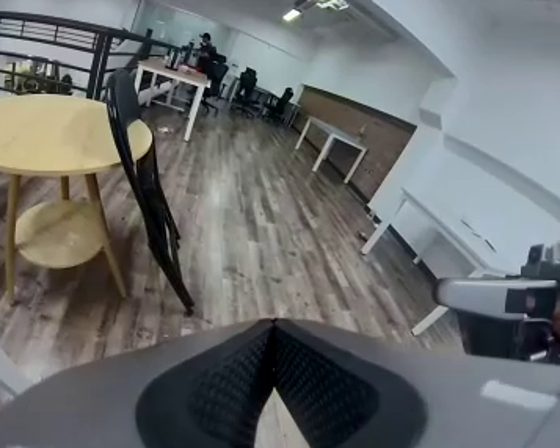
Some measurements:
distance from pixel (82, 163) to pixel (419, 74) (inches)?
Looks like 170.0 in.
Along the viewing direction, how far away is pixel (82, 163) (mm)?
It's about 431 mm away.
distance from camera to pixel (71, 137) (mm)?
Roughly 482 mm.
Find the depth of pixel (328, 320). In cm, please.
I'd estimate 139.9 cm.
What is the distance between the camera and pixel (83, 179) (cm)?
Roughly 134.3 cm from the viewpoint.
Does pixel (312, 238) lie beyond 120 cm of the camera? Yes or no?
Yes
